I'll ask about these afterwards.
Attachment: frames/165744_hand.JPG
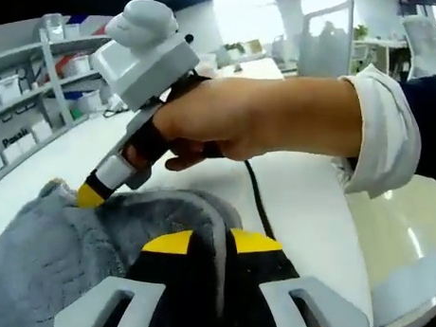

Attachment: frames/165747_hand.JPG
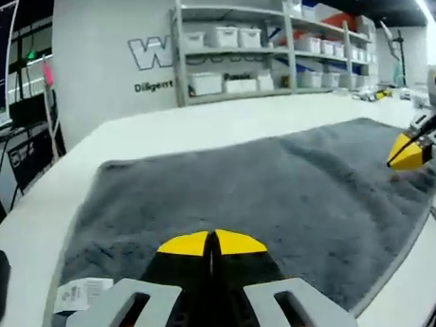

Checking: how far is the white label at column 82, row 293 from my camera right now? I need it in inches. 4 inches
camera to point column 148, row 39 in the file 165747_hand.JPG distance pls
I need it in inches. 88 inches
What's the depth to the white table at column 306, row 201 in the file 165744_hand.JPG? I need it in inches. 6 inches
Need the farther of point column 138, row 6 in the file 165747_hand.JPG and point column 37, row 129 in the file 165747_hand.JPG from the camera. Point column 138, row 6 in the file 165747_hand.JPG
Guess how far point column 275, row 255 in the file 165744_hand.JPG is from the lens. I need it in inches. 3 inches
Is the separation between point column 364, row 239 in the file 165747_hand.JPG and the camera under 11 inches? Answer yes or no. Yes
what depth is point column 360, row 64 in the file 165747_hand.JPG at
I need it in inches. 126 inches
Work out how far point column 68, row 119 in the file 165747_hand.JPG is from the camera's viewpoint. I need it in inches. 80 inches
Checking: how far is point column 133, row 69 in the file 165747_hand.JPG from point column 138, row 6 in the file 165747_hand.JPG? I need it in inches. 37 inches
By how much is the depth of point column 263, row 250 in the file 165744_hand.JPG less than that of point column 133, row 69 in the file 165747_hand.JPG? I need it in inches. 87 inches
